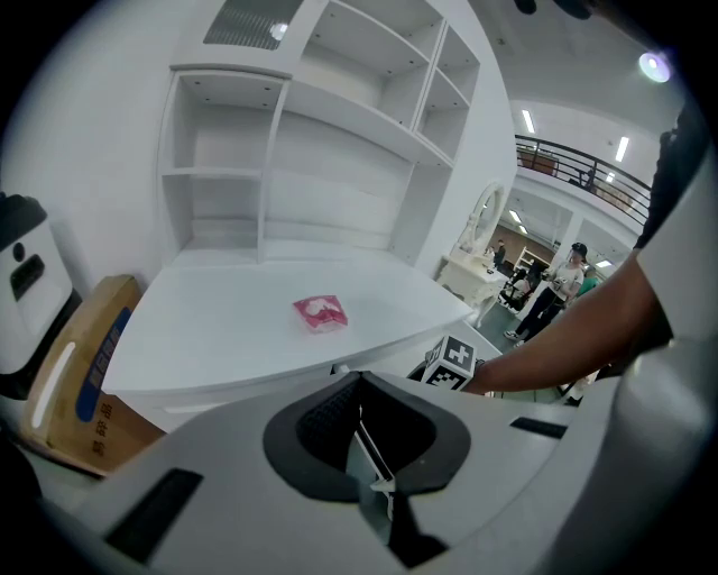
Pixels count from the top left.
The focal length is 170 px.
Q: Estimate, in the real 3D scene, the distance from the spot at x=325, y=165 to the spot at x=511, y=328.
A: 356.4 cm
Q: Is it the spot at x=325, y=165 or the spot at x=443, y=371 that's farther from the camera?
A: The spot at x=325, y=165
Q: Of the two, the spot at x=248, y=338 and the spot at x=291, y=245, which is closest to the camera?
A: The spot at x=248, y=338
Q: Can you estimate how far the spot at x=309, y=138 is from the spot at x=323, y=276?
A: 54.4 cm
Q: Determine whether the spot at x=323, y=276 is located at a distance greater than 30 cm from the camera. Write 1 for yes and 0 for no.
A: 1
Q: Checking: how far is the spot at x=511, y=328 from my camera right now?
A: 237.8 cm
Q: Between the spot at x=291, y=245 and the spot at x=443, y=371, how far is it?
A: 63.2 cm
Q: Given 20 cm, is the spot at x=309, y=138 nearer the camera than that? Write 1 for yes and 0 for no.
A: 0
